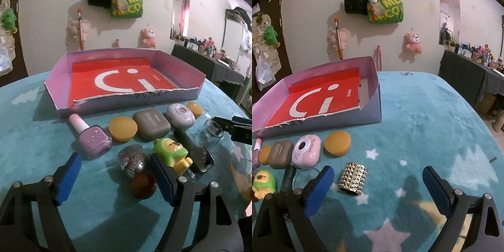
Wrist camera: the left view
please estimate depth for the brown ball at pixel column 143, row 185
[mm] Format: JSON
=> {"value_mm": 99}
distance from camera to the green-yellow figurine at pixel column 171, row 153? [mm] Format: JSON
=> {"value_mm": 111}
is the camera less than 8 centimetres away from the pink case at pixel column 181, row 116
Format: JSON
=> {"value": false}
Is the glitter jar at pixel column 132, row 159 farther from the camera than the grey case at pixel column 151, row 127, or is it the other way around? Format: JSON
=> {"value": "grey case"}
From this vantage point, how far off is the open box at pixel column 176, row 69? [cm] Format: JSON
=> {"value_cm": 30.1}
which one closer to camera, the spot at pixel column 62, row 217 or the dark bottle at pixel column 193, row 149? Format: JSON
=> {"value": "spot at pixel column 62, row 217"}
